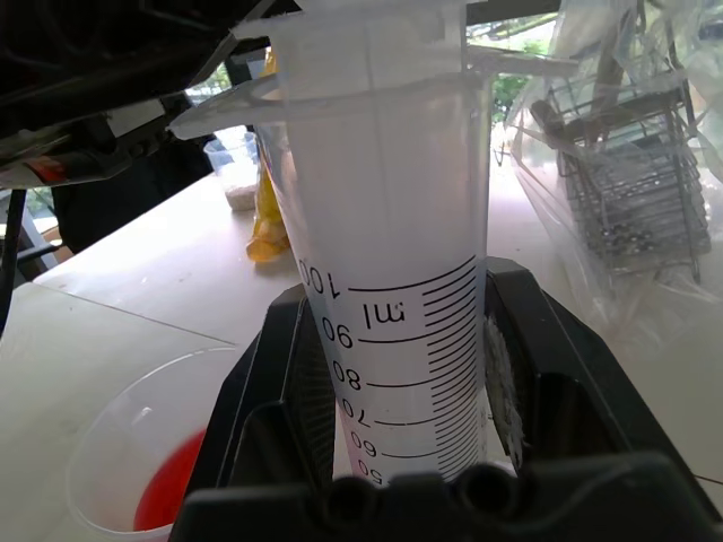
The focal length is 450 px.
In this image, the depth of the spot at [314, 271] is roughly 7 cm.
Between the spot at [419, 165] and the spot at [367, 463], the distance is 6 cm.
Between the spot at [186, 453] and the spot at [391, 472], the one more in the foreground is the spot at [391, 472].
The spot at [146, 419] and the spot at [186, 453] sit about 3 cm from each other.
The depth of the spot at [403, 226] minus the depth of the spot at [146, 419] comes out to -16 cm.
